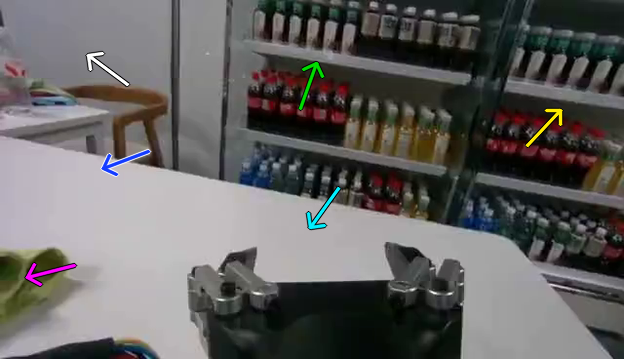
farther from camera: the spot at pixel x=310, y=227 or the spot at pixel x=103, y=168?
spot at pixel x=103, y=168

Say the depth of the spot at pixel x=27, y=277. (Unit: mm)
343

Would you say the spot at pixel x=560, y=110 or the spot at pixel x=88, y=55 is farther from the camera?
spot at pixel x=88, y=55

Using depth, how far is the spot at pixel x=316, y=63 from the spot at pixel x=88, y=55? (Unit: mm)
1551

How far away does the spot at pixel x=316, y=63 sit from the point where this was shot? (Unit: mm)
1539

